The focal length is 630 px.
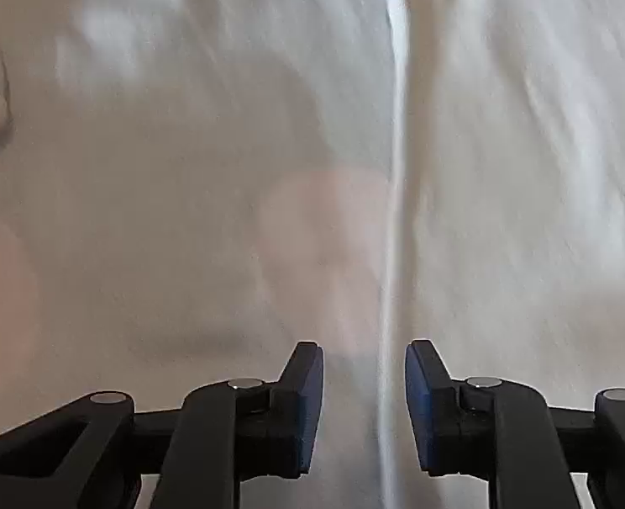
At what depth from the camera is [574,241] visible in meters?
0.250

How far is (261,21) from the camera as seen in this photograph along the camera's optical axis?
25.4 cm

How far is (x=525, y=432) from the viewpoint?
0.085 meters

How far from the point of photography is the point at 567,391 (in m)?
0.233

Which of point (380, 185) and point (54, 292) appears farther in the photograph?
point (380, 185)

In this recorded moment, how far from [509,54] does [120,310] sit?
204mm

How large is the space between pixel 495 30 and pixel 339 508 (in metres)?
0.220

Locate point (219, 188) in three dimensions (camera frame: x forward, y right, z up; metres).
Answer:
(0.234, -0.035, 0.025)

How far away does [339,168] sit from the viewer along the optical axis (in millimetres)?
244

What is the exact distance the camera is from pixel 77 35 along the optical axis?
0.783 ft

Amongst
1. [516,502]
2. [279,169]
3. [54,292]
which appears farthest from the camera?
[279,169]

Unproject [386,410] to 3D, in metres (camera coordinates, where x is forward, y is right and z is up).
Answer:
(0.223, 0.026, -0.057)

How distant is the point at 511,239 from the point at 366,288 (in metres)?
0.065

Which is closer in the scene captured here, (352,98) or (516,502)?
(516,502)

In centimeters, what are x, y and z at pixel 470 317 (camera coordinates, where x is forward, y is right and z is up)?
(23.6, 6.0, -2.5)

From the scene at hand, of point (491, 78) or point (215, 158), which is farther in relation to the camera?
point (491, 78)

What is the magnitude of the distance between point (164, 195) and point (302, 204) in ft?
0.173

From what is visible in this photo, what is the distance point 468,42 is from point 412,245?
0.337 feet

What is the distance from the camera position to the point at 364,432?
0.721 ft

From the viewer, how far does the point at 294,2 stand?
259mm

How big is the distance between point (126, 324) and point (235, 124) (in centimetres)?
8.7

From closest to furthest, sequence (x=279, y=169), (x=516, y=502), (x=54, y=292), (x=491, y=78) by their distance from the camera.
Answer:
(x=516, y=502)
(x=54, y=292)
(x=279, y=169)
(x=491, y=78)

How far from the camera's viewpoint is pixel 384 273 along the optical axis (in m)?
0.236
